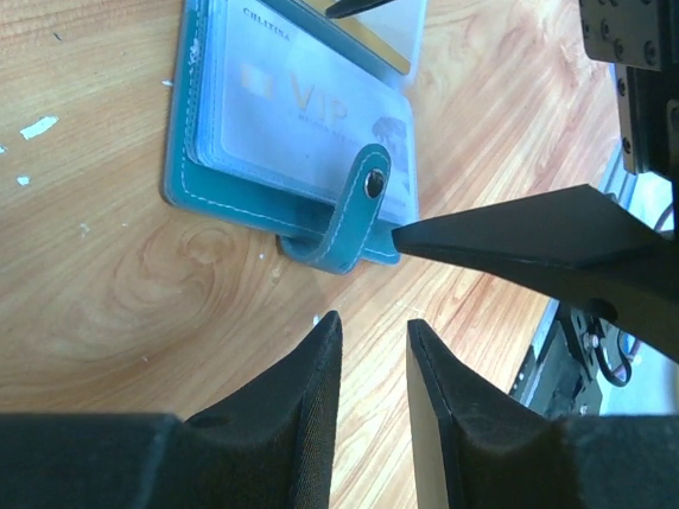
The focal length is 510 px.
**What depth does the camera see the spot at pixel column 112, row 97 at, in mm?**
Estimated at 136 mm.

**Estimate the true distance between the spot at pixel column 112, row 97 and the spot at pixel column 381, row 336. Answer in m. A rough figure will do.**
Approximately 0.13 m.

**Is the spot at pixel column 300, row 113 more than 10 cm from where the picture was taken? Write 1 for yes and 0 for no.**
1

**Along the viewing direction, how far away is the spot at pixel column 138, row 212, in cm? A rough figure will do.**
It's 14 cm away.

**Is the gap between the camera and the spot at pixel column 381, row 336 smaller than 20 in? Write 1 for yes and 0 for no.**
1

